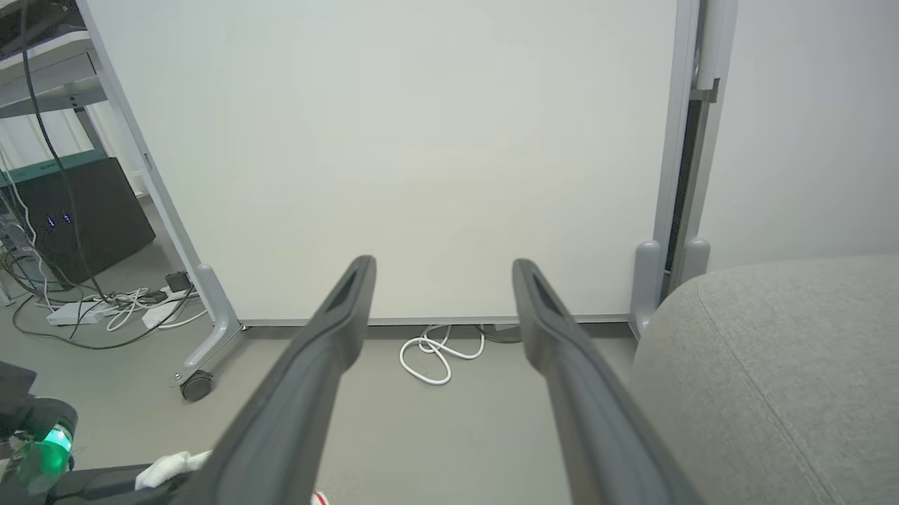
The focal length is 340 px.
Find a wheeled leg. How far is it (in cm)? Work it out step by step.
Position in the image: (192, 379)
Edges: (197, 400), (221, 288)
Span in pixels = √((221 − 197)² + (400 − 288)²) = 115 px
Real span ≈ 25.7 cm
Distance = focal length × real span ÷ span in pixels = 340 × 25.7 ÷ 115 = 76.0 cm
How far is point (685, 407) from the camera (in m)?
0.276
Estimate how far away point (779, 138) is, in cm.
49.7
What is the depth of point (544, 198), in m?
0.602
